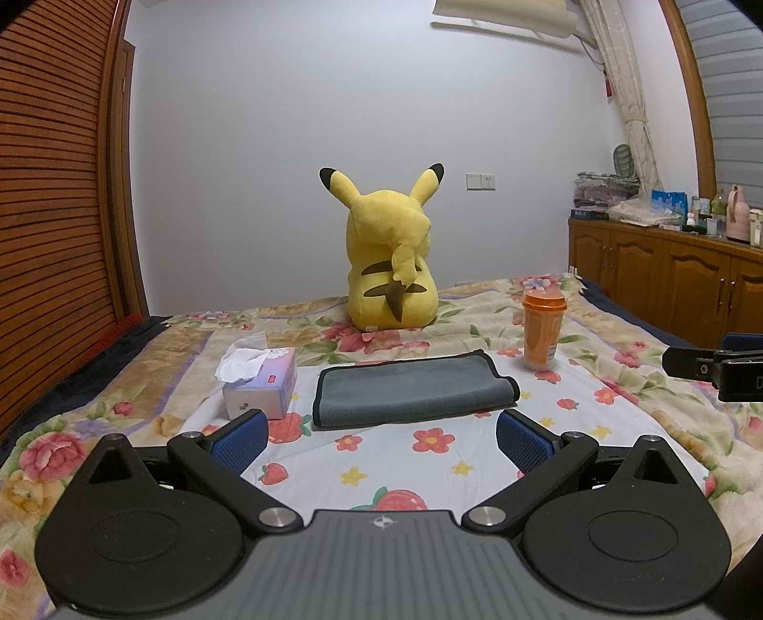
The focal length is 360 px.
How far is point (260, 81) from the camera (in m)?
1.478
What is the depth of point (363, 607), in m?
0.038
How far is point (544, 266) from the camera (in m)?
2.016
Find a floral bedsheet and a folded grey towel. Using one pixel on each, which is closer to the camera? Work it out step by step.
Floral bedsheet: pixel (429, 457), depth ≈ 41.0 cm
Folded grey towel: pixel (413, 388), depth ≈ 55.5 cm
Compare the depths: 41.0 < 55.5
Answer: floral bedsheet
